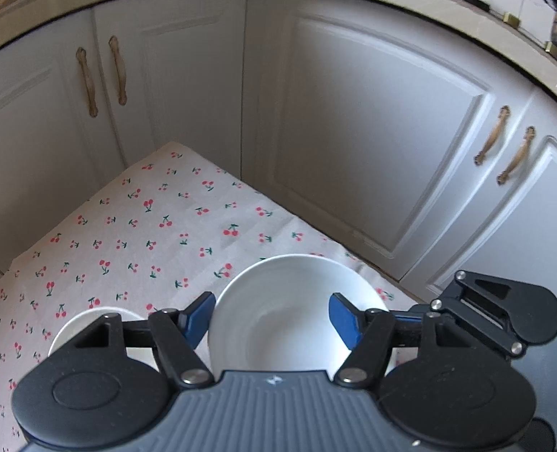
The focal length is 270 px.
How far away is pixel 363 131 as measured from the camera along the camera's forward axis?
0.56 metres

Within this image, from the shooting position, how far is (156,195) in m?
0.29

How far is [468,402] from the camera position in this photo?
40 millimetres

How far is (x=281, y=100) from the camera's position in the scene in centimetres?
64.4

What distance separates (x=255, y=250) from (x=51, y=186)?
1.448ft

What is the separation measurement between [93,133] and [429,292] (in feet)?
3.11

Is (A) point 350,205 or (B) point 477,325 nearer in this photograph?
(B) point 477,325

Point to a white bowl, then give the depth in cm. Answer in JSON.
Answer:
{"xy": [295, 313], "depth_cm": 16.9}

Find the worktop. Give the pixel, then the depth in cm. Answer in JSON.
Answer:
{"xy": [133, 237], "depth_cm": 25.5}

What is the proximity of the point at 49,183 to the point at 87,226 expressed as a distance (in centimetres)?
25.5

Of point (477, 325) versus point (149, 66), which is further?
point (149, 66)

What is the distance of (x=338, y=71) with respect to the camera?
0.50 m

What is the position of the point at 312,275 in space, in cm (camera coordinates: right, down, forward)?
(2.2, 3.1, 16.9)

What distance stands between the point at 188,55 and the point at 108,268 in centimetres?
48.5

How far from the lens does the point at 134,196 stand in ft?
0.94

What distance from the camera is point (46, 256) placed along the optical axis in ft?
0.73

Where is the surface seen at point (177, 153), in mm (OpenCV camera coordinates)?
(-138, -101, 341)

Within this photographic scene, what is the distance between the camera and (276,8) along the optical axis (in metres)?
0.46

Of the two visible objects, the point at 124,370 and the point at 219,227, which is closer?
the point at 124,370
